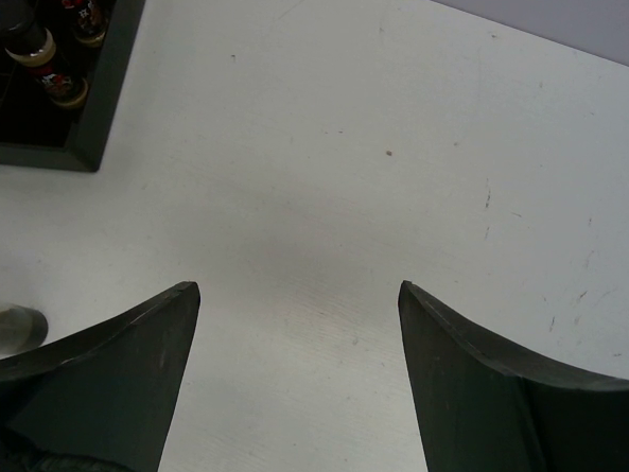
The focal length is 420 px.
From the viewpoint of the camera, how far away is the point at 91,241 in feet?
1.307

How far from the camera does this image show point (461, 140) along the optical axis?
0.445m

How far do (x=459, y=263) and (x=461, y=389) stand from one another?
0.333 m

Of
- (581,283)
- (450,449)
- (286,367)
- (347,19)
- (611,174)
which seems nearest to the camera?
(450,449)

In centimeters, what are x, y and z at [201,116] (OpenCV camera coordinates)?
(-12.1, -12.8, 44.5)

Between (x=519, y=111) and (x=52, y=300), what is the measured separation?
0.514 metres

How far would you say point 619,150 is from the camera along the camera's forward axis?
448mm

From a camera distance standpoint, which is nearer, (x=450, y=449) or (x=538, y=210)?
(x=450, y=449)

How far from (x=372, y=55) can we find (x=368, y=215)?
195 mm

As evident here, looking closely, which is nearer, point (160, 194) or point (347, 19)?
point (160, 194)

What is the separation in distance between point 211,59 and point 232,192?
0.540 feet

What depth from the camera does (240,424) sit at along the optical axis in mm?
351

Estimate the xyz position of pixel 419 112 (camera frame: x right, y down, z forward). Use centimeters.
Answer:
(11.4, -13.4, 45.4)

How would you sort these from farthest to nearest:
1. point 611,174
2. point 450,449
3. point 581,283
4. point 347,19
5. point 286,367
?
1. point 347,19
2. point 611,174
3. point 581,283
4. point 286,367
5. point 450,449

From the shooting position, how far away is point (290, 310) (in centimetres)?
38.3

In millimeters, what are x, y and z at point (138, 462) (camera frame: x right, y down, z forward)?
(-43, 55, 99)

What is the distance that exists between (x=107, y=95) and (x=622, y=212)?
54.1cm

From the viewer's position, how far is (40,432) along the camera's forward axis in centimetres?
6.3

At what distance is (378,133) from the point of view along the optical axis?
44.5 cm

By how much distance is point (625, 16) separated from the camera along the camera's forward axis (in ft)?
1.452

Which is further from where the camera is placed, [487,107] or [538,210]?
[487,107]

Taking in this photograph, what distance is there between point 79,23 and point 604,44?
1.900 ft

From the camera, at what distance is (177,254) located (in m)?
0.397
